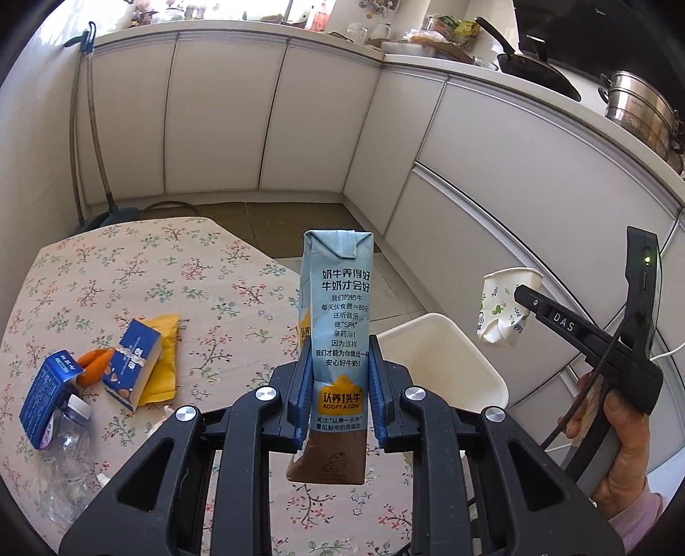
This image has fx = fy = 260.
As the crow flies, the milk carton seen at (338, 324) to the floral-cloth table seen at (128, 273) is 42.2 cm.
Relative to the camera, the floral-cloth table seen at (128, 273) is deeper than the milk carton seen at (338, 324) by 23.1 cm.
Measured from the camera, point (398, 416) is 6.9 cm away.
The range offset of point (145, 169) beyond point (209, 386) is 46.5 cm.
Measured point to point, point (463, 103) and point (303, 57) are 59.1 cm apart.
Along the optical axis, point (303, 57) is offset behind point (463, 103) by 13.1 cm.
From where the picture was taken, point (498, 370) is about 58.2 cm away.
